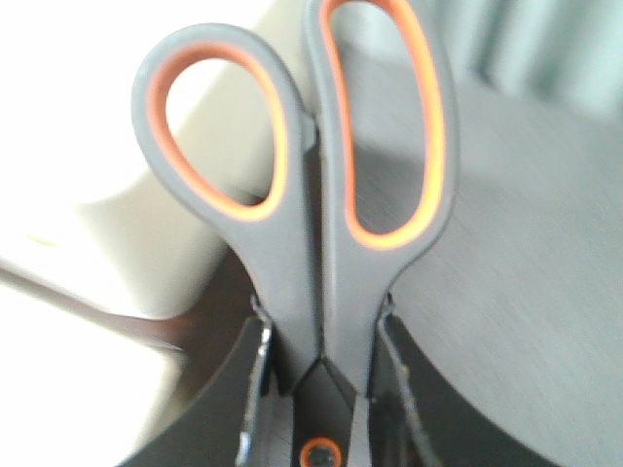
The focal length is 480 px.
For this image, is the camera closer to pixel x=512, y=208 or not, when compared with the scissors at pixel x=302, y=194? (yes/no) no
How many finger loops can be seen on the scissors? Two.
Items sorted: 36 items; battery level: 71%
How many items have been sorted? 36 items have been sorted.
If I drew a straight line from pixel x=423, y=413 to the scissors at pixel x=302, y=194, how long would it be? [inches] 1.9 in
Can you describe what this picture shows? A pair of grey and orange scissors is seen up close between dark gripper fingers, with a blurry grey surface and pale shapes behind it.
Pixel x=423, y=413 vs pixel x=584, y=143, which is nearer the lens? pixel x=423, y=413
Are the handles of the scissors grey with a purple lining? No, the lining is orange.
